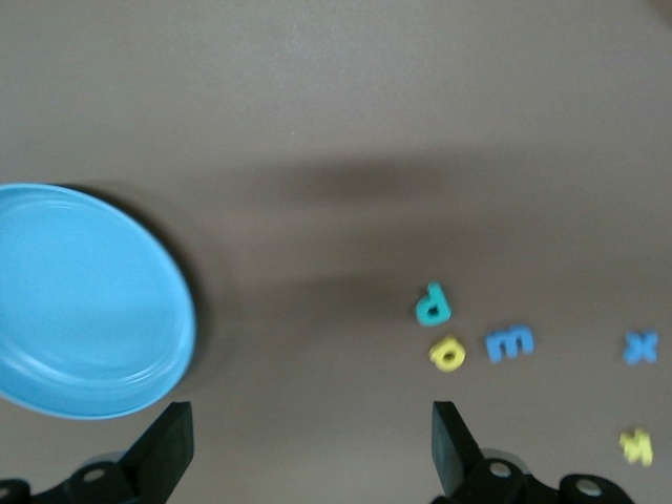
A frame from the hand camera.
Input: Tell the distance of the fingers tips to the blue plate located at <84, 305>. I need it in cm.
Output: ~25.0 centimetres.
